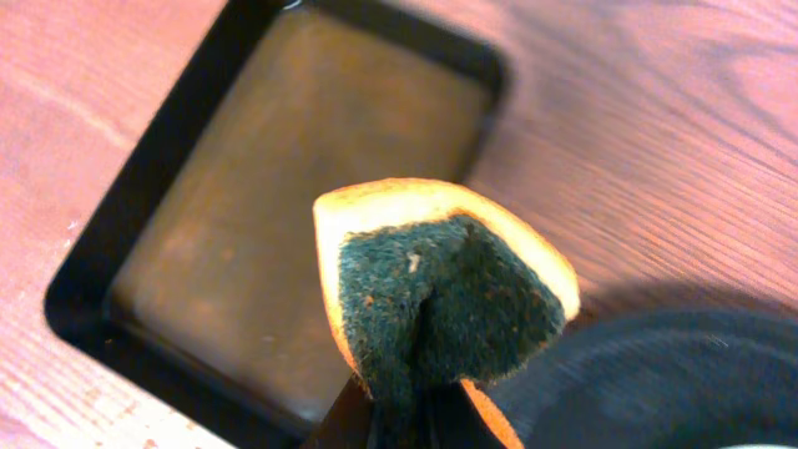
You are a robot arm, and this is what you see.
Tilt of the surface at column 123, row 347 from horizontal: 83°
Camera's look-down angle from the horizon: 80°
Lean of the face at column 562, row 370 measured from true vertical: 77°
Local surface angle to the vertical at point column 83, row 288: 9°
